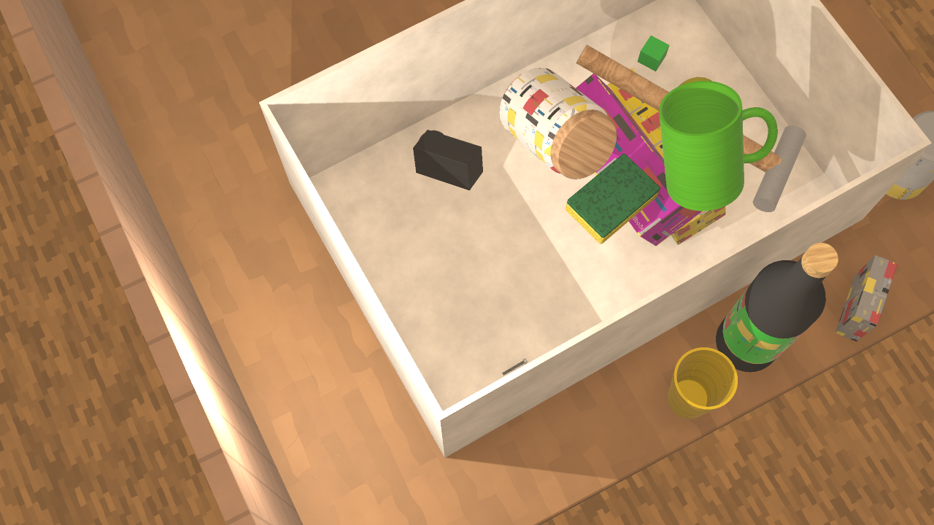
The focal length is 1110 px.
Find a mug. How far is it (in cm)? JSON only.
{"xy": [709, 156], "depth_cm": 113.3}
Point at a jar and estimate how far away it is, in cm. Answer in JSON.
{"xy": [557, 123], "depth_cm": 118.4}
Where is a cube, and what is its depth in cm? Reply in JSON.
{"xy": [653, 53], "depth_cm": 143.3}
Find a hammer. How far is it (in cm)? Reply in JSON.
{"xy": [653, 97], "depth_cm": 128.1}
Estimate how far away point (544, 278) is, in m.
1.361
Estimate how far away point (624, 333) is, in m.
1.205
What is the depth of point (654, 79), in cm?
145.1
